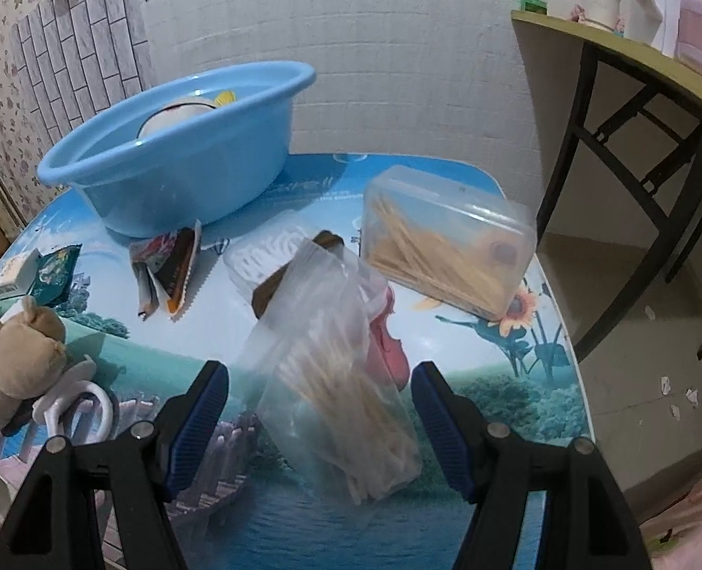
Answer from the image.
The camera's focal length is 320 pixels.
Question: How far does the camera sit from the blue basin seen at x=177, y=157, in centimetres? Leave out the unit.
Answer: 16

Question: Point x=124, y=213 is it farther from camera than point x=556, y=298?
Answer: no

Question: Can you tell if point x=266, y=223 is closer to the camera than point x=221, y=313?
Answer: no

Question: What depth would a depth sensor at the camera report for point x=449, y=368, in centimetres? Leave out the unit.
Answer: 15

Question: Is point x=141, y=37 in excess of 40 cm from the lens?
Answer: yes

